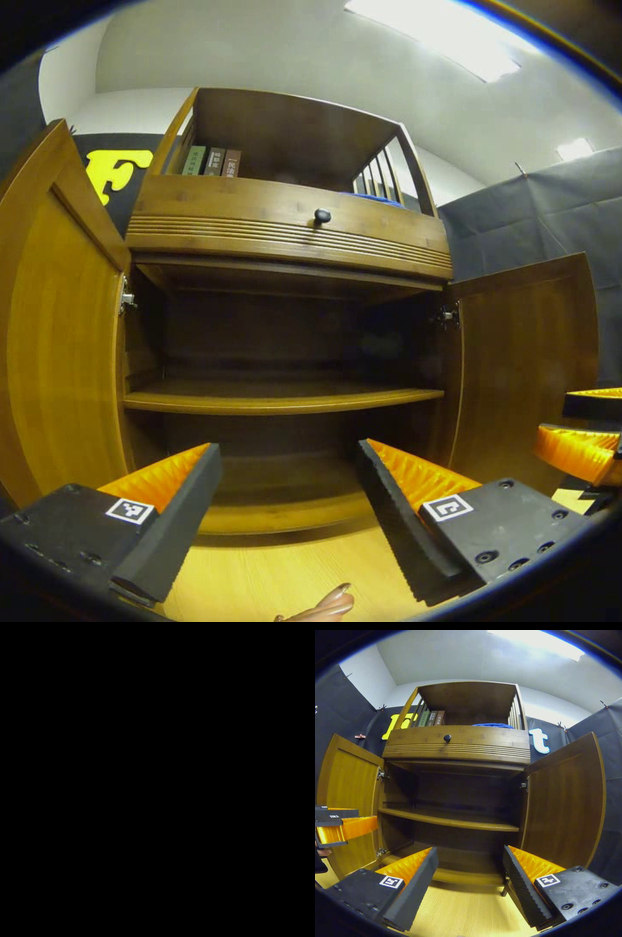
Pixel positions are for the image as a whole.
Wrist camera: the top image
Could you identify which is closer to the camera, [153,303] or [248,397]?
[248,397]

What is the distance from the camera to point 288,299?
0.75 metres

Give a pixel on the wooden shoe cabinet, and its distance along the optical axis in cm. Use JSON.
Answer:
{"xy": [288, 228], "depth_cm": 39.3}

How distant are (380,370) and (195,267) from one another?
1.717ft

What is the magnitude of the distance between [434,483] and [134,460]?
1.289 ft

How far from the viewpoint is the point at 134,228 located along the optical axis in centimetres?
31.7

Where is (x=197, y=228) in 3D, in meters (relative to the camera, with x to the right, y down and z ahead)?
(-0.157, -0.132, 0.349)

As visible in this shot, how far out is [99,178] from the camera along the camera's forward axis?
25.74 inches

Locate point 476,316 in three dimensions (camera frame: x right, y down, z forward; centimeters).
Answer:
(28.3, 0.9, 41.2)

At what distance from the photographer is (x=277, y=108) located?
0.56m

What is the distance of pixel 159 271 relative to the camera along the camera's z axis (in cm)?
43.9

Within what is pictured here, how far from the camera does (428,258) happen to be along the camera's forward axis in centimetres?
46.4

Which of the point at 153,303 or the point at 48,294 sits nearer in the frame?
the point at 48,294

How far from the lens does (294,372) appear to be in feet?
2.37

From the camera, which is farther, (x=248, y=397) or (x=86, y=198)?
(x=248, y=397)

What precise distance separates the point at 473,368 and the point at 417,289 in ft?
0.64

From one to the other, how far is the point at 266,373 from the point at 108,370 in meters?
0.47

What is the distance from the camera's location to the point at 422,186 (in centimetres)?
56.4

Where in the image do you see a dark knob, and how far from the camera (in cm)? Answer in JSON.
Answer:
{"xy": [322, 216], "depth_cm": 39.3}
